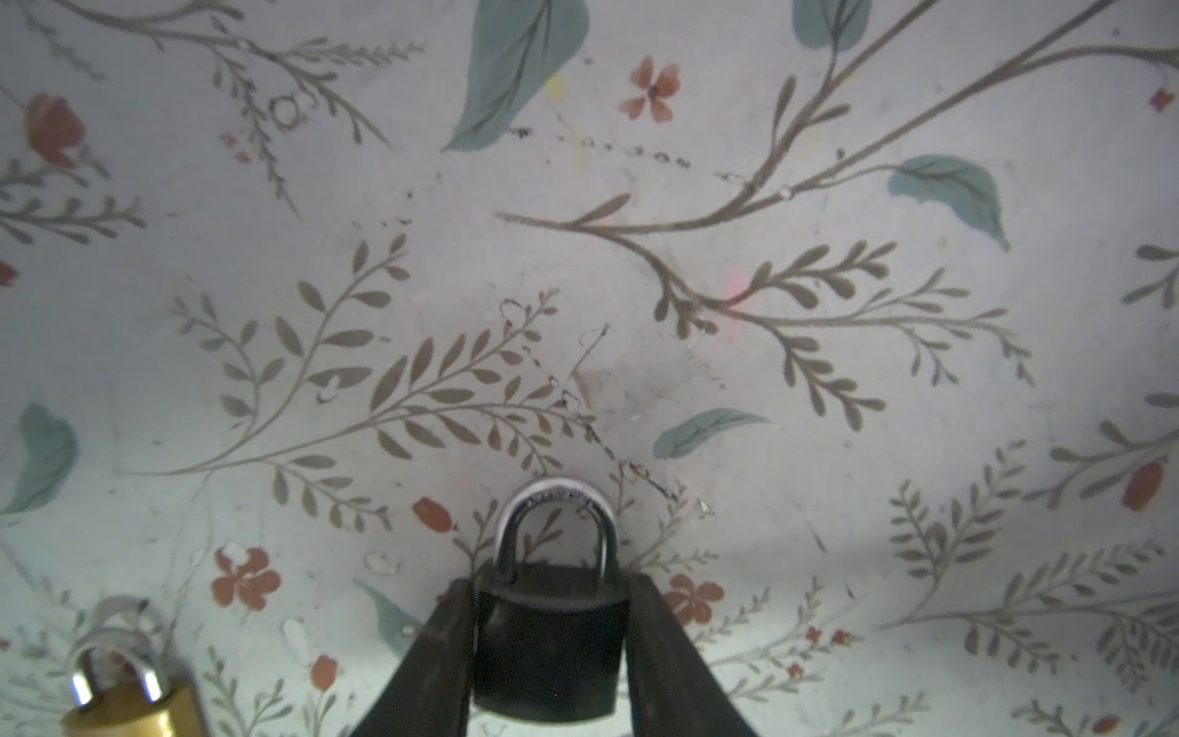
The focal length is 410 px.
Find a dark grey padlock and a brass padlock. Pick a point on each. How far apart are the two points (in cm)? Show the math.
Dark grey padlock: at (550, 631), depth: about 8.2 cm
Brass padlock: at (149, 707), depth: about 9.4 cm
Offset in the image plane: about 9.5 cm
Depth offset = 9.4 - 8.2 = 1.2 cm
Distance = sqrt(offset in the image plane^2 + depth offset^2) = sqrt(9.5^2 + 1.2^2) = 9.6 cm
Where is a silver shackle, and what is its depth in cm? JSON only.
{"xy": [546, 489], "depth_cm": 8.8}
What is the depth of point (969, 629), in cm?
9.7
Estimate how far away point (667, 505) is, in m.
0.092
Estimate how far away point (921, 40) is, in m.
0.075
